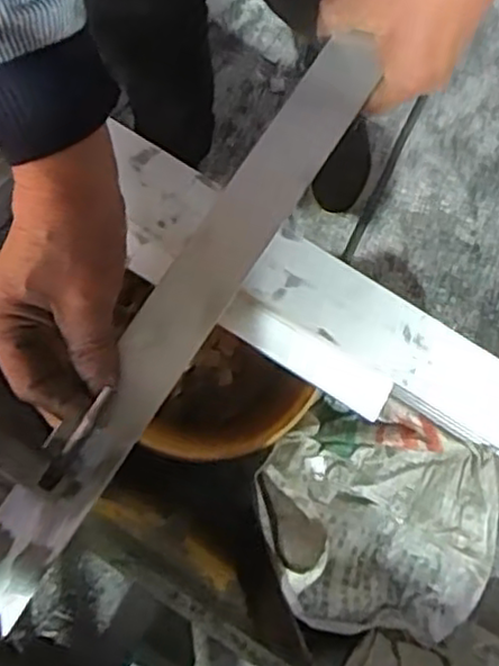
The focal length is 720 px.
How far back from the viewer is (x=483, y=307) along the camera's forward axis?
122.8 cm

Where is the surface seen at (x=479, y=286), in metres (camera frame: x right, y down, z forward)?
(0.396, -0.084, 1.230)

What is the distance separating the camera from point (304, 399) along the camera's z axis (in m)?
0.886

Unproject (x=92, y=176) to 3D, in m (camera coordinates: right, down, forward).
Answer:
(-0.082, -0.084, 0.379)

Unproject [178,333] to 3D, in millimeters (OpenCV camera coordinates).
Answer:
(-39, -3, 419)

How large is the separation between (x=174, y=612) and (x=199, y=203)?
0.408 m

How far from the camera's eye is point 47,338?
394mm

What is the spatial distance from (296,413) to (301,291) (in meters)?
0.165

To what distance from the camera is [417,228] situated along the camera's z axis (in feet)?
4.045

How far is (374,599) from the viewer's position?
3.223 ft

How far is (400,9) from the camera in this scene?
15.33 inches

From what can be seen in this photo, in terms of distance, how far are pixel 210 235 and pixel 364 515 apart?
65.5cm

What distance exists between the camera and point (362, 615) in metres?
0.970

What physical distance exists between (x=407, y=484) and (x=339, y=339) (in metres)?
0.294

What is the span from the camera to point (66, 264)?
37.3cm

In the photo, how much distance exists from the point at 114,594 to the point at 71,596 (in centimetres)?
2.4

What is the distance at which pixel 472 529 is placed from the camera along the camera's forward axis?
0.968 metres

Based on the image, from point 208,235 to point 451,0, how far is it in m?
0.197
